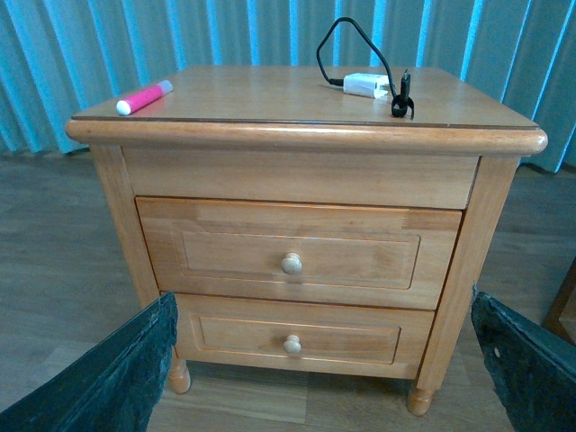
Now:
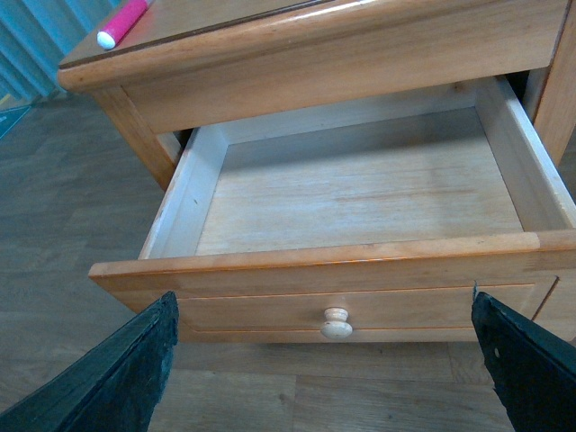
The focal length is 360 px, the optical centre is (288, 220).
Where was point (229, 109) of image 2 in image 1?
[210, 187]
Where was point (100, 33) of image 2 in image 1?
[120, 102]
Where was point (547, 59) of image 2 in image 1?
[463, 204]
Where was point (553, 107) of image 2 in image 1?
[468, 242]
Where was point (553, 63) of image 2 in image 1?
[467, 207]
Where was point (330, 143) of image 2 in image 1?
hidden
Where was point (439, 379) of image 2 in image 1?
out of view
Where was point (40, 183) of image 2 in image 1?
out of view
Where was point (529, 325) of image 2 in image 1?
on the gripper
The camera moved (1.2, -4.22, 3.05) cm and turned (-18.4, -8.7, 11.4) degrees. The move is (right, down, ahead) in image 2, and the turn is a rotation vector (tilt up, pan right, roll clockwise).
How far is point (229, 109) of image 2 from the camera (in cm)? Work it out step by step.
Same point in image 1: (210, 187)
Lens distortion: small
Without the rotation = (210, 187) rotated by (18.4, 8.7, -11.4) degrees = (245, 78)
Parallax in y = 78 - 109 = -31 px
Pixels from centre = 78 - 220 = -142 px
Depth = (focal length * move down - pixels from centre * move ahead) / parallax = (360 * (-4.22) - (-142) * 3.05) / (-31) = (-1519.2 - (-433.1)) / (-31) = -1086.1 / (-31) = 35.0 cm
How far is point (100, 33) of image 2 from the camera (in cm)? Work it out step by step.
Same point in image 1: (120, 102)
Lens distortion: small
Without the rotation = (120, 102) rotated by (18.4, 8.7, -11.4) degrees = (129, 5)
Parallax in x = 129 - 100 = 29 px
Pixels from centre = 129 - 288 = -159 px
Depth = (focal length * move right - pixels from centre * move ahead) / parallax = (360 * 1.2 - (-159) * 3.05) / 29 = (432 - (-484.95)) / 29 = 916.95 / 29 = 31.6 cm
